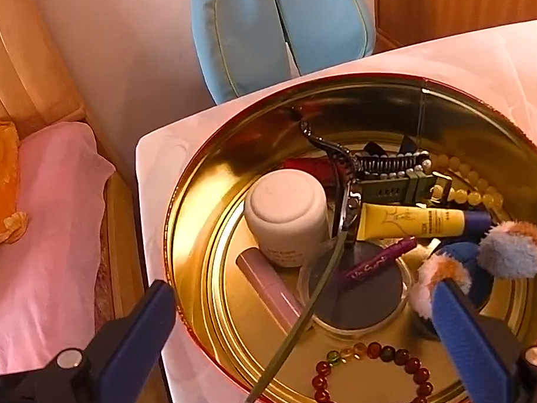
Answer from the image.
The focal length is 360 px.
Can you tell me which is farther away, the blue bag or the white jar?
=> the blue bag
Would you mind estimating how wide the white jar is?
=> 5.6 cm
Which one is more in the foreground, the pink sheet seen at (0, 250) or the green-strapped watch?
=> the green-strapped watch
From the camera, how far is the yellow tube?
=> 24.1 cm
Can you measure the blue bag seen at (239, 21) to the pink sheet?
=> 76.9 cm
